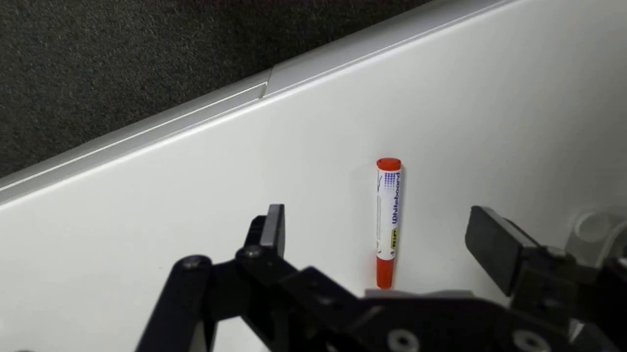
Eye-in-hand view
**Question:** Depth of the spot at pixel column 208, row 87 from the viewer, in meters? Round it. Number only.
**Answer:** 1.13

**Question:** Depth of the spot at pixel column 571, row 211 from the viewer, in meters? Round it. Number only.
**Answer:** 0.35

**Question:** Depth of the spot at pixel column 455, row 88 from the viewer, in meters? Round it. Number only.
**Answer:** 0.30

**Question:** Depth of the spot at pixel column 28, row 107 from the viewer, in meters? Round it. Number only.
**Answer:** 1.14

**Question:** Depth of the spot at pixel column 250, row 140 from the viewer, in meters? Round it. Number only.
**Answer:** 0.30

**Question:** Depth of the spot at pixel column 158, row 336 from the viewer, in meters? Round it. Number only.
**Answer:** 0.08

